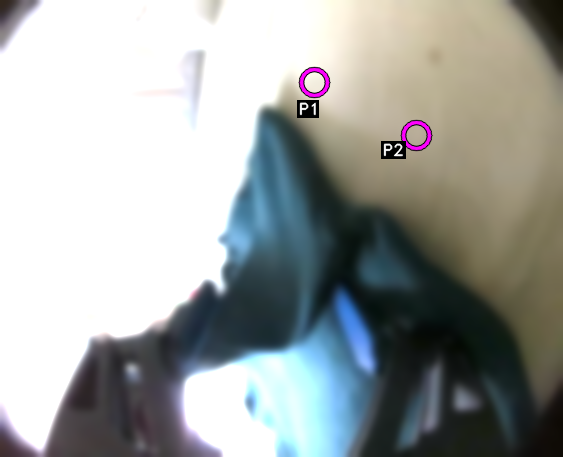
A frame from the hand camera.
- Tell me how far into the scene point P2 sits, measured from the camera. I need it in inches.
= 2.7
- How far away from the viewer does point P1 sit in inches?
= 5.0
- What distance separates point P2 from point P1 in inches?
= 3.6
